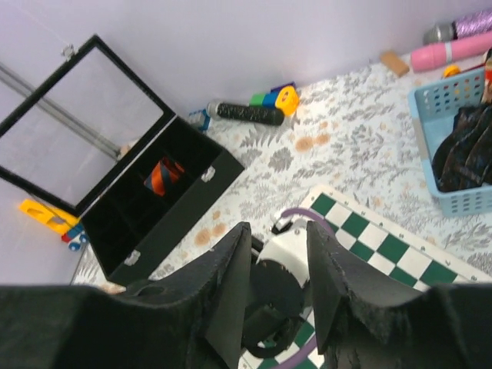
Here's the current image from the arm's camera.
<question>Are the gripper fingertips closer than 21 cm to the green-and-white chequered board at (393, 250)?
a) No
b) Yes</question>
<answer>a</answer>
